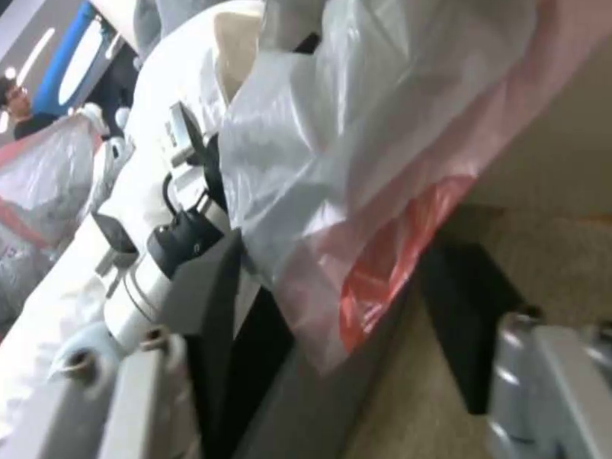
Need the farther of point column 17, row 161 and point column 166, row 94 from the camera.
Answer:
Point column 17, row 161
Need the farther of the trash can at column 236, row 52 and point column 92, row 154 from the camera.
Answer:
Point column 92, row 154
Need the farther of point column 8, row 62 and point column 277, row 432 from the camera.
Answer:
Point column 8, row 62
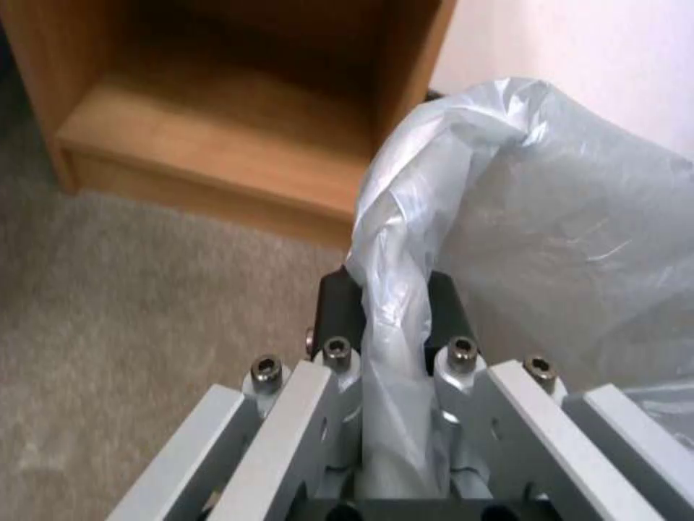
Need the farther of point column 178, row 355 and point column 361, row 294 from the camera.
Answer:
Point column 178, row 355
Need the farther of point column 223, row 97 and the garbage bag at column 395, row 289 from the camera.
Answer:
Point column 223, row 97
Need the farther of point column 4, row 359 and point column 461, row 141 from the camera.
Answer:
Point column 4, row 359
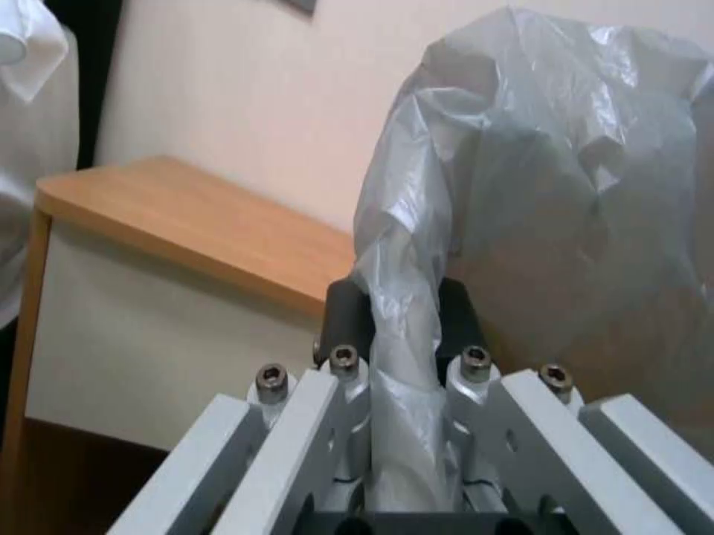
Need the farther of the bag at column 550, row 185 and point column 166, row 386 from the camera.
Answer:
Point column 166, row 386
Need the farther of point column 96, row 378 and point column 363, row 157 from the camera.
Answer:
Point column 363, row 157
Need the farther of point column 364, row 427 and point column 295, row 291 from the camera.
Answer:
Point column 295, row 291
